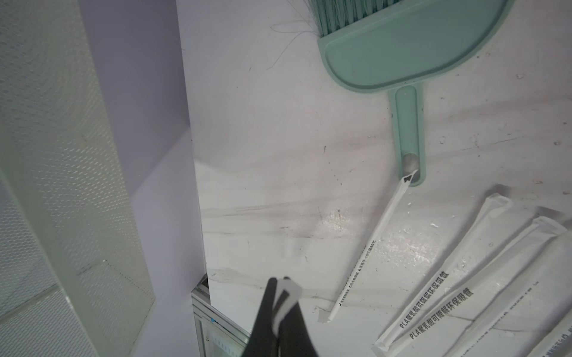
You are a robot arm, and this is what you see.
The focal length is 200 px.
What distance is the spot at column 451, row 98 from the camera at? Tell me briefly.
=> 0.149m.
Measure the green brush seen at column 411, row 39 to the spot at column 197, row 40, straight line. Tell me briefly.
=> It's about 0.222m.
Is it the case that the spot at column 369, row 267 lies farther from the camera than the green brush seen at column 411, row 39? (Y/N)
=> Y
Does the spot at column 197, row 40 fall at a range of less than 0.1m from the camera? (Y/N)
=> N
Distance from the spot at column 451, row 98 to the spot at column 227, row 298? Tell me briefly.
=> Just about 0.448m.
